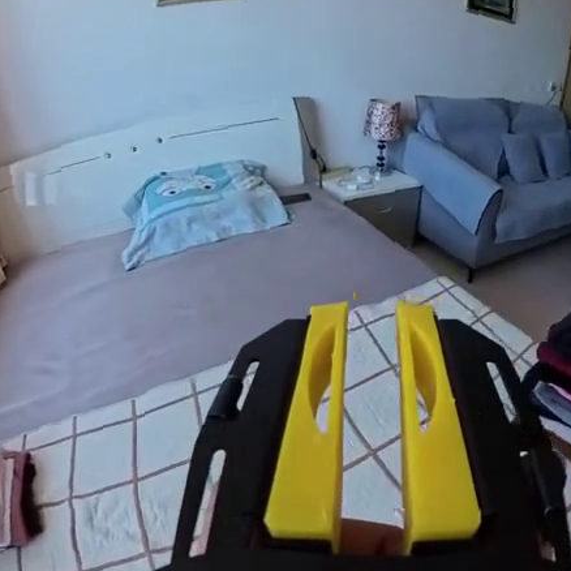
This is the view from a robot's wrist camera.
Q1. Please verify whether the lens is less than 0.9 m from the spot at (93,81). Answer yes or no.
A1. no

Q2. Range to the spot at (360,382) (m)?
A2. It's roughly 1.008 m from the lens.

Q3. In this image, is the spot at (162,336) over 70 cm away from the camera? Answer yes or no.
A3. yes

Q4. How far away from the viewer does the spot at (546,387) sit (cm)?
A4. 63.5 cm.

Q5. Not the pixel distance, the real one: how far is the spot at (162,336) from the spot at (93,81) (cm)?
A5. 151.4 cm

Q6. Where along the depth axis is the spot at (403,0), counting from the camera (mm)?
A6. The spot at (403,0) sits about 1986 mm away.

